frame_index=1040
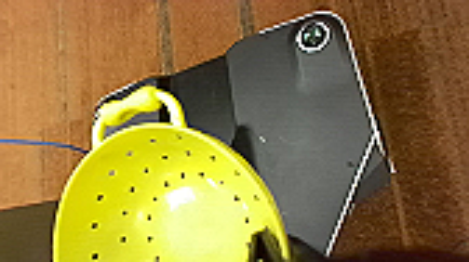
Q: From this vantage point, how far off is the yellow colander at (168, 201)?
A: around 15.4 centimetres
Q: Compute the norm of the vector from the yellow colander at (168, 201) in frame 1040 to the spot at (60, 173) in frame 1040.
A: around 122.9 centimetres
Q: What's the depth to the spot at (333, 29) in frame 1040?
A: around 41.6 centimetres
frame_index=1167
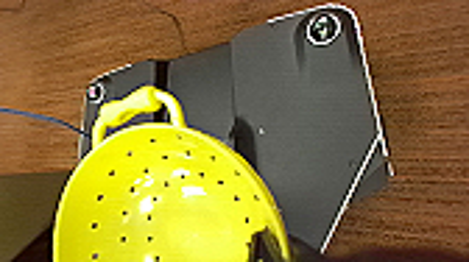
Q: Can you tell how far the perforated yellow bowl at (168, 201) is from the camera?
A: around 15.0 centimetres
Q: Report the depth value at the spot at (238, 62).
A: around 48.7 centimetres
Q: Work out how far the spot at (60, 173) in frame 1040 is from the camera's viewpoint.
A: around 112.5 centimetres
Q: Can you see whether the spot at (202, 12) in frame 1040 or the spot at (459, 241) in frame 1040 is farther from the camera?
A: the spot at (202, 12) in frame 1040
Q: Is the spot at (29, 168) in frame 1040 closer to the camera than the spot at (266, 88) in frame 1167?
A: no
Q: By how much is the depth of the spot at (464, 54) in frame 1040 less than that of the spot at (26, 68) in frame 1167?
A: 41.5 centimetres
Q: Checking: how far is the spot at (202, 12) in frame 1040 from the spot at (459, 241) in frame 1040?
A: around 95.0 centimetres
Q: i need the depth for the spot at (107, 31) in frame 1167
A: around 90.6 centimetres
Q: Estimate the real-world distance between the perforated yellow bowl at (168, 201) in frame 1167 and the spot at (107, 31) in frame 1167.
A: around 95.0 centimetres
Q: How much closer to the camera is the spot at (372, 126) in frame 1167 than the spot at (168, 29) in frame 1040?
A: 55.4 centimetres
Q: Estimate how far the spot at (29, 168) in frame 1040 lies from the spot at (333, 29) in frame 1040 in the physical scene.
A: around 145.2 centimetres
